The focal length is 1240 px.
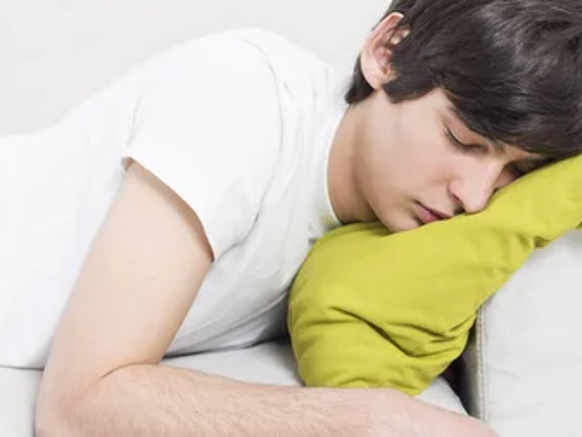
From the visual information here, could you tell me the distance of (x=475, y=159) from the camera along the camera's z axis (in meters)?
1.28

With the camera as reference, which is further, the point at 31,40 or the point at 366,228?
the point at 31,40

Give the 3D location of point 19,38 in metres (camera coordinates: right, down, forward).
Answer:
(-0.42, -0.28, 1.94)

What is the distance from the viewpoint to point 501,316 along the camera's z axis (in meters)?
1.27

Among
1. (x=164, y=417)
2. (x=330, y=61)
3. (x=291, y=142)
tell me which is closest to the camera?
(x=164, y=417)

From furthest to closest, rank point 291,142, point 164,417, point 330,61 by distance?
1. point 330,61
2. point 291,142
3. point 164,417

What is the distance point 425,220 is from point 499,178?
90 mm

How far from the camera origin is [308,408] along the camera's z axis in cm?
115

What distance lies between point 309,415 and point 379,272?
20 cm

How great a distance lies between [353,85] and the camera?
4.75 feet

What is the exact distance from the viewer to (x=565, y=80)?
1248 millimetres

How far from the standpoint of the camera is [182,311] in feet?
4.03

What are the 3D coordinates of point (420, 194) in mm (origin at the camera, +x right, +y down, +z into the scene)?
(136, -25, 1304)

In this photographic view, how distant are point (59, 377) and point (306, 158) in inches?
14.6

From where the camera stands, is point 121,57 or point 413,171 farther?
point 121,57

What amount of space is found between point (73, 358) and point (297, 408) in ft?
0.74

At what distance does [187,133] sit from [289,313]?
25 cm

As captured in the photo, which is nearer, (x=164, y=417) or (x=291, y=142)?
(x=164, y=417)

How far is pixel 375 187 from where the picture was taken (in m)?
1.35

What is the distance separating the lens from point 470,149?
4.21 feet

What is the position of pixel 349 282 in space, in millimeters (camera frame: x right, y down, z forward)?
(61, 67, 1295)

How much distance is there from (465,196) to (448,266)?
0.08m

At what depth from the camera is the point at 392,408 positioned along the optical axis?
1.14m
